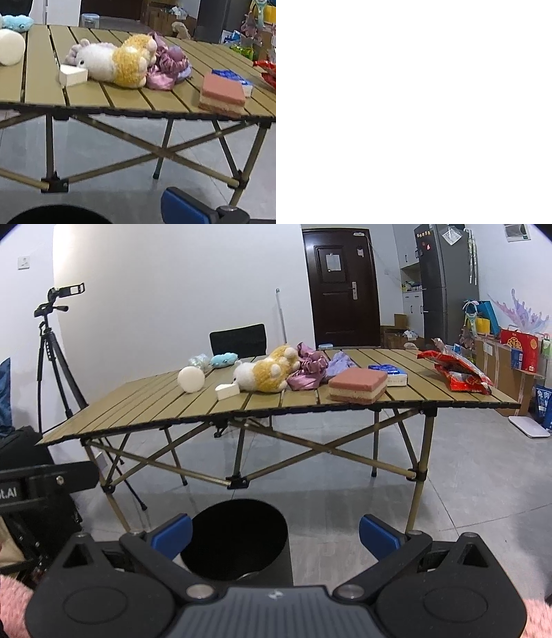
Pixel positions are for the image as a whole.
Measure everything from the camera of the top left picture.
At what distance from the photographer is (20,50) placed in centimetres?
50.3

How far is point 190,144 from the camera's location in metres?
0.574

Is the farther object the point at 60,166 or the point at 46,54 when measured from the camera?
the point at 60,166

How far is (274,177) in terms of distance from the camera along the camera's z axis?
1.299m

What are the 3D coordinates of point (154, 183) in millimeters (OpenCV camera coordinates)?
(66, 257, 1106)

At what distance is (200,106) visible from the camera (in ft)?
1.566

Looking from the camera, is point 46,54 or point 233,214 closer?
point 233,214

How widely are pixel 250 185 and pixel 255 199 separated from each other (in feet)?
0.277

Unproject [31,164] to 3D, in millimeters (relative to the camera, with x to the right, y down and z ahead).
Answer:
(-371, 187, 1046)

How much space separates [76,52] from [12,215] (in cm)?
55.2

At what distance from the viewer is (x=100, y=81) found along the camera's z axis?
1.623 ft

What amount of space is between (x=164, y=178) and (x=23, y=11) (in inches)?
41.56

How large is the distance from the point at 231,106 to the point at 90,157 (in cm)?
79.8

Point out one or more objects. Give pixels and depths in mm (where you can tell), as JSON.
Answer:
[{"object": "blue plush", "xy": [17, 22], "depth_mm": 707}, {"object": "white roll", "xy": [6, 47], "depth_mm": 481}, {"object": "blue tissue pack", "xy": [231, 76]}, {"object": "small white block", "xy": [72, 75], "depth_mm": 456}]

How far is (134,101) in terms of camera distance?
0.449 m

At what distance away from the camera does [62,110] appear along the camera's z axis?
1.292ft

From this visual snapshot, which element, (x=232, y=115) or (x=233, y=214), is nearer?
(x=233, y=214)

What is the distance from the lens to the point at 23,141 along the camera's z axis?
116.4 cm
